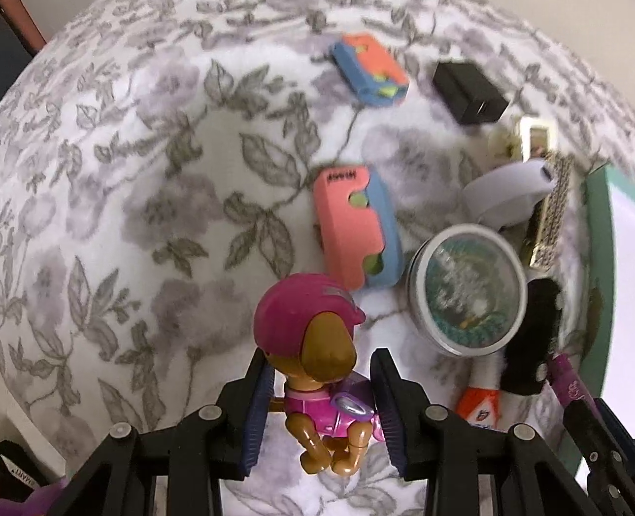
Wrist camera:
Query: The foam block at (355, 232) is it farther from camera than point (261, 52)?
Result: No
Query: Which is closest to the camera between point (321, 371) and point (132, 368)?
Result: point (321, 371)
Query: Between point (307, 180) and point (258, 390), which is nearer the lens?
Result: point (258, 390)
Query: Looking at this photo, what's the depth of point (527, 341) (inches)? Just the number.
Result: 5.3
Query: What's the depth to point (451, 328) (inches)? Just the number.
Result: 5.4
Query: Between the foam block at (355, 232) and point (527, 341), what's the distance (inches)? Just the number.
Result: 4.5
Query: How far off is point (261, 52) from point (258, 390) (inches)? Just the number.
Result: 10.2
